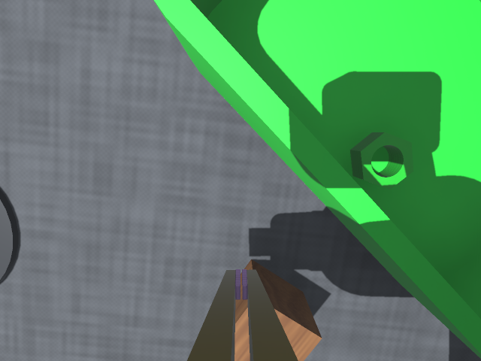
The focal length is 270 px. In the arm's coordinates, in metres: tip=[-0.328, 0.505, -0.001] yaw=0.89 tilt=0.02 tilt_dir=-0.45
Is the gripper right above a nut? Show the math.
Nut: pixel (394, 165)
Where the gripper would land: (240, 242)
Error right in the image: about 0.083 m
Error up in the image: about 0.045 m
Image right, in the arm's axes = (cos(yaw), sin(yaw)) = (cos(0.89), sin(0.89)) = (0.629, 0.777)
Image up, in the arm's axes = (-sin(yaw), cos(yaw)) = (-0.777, 0.629)
Move = error right * image right + error up * image up = 0.083 * (0.629, 0.777) + 0.045 * (-0.777, 0.629) = (0.017, 0.093) m
New position = tip + move = (-0.328, 0.505) + (0.017, 0.093) = (-0.311, 0.598) m
Length of the move = sqrt(0.017^2 + 0.093^2) = 0.095 m
Lined up (within 0.02 m)? 0.095 >= 0.02, so no
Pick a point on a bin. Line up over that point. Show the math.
Bin: pixel (355, 97)
Where the gripper would land: (240, 242)
Error right in the image: about 0.063 m
Error up in the image: about 0.082 m
Image right, in the arm's axes = (cos(yaw), sin(yaw)) = (cos(0.89), sin(0.89)) = (0.629, 0.777)
Image up, in the arm's axes = (-sin(yaw), cos(yaw)) = (-0.777, 0.629)
Move = error right * image right + error up * image up = 0.063 * (0.629, 0.777) + 0.082 * (-0.777, 0.629) = (-0.024, 0.101) m
New position = tip + move = (-0.328, 0.505) + (-0.024, 0.101) = (-0.352, 0.606) m
Length of the move = sqrt((-0.024)^2 + 0.101^2) = 0.104 m
Already lined up (within 0.02 m)? 0.104 >= 0.02, so no
